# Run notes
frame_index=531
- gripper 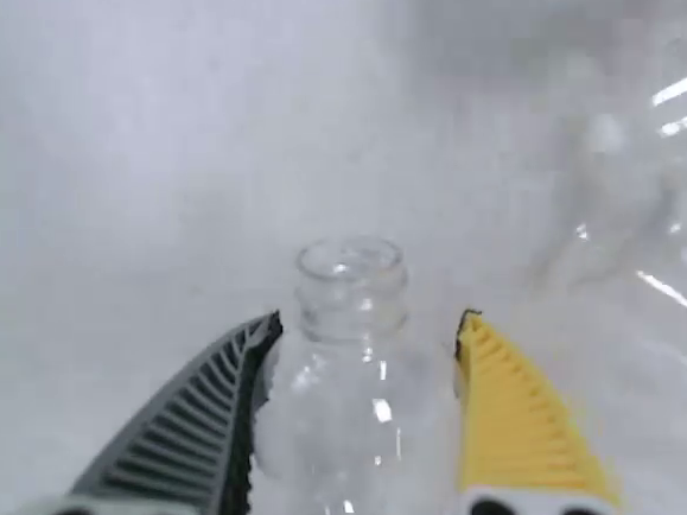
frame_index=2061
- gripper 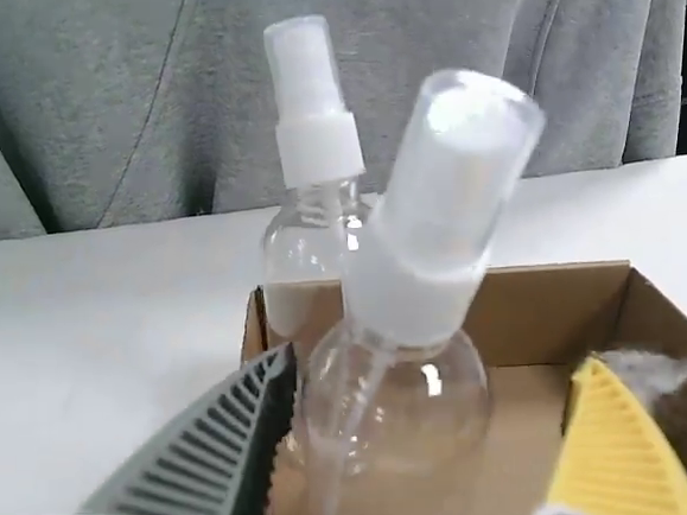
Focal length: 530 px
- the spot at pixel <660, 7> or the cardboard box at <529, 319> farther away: spot at pixel <660, 7>
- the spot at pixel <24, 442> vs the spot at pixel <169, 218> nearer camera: spot at pixel <24, 442>
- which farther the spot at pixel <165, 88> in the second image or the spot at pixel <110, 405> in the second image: spot at pixel <165, 88> in the second image
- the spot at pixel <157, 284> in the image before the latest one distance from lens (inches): 6.5
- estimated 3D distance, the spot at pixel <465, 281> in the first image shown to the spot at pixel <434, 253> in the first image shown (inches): 0.5
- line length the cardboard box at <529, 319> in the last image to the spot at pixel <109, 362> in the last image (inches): 7.7
